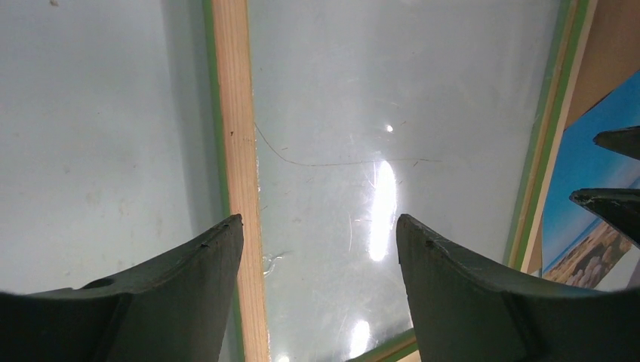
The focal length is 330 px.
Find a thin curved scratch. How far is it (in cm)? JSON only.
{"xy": [367, 161], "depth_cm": 23.4}
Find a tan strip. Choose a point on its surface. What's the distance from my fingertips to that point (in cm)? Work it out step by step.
Where the fingertips would meet: at (318, 223), depth ≈ 14.9 cm
Tan strip: at (236, 164), depth ≈ 18.1 cm
Forward = object depth − fingertip depth = 18.1 − 14.9 = 3.2 cm
Right of the fingertips ≈ -4.6 cm
Down from the fingertips ≈ -2.9 cm
Total distance = √(forward² + right² + down²) = √(3.2² + (-4.6)² + (-2.9)²) = 6.3 cm
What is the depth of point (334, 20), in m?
0.189
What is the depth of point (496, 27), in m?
0.258
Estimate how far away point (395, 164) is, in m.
0.248
